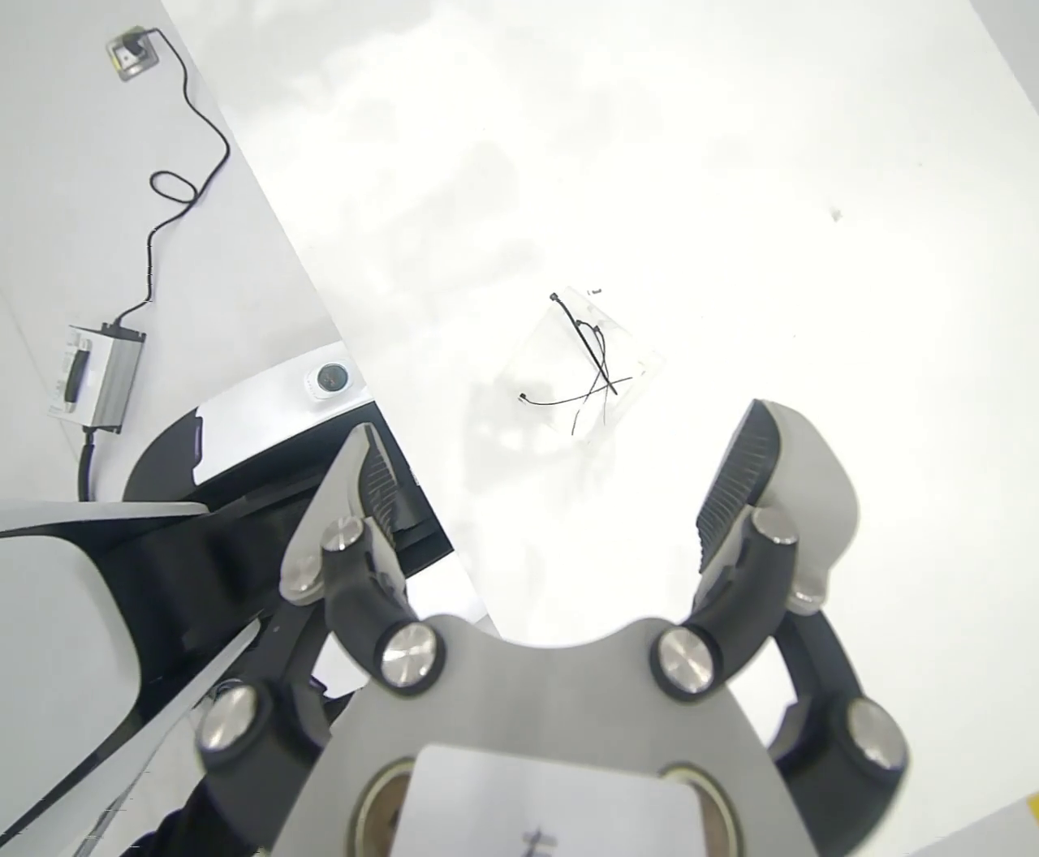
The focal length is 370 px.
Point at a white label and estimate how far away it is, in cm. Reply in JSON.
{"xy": [471, 802], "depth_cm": 4.3}
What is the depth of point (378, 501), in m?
0.101
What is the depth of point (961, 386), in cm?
29.0
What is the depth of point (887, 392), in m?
0.293
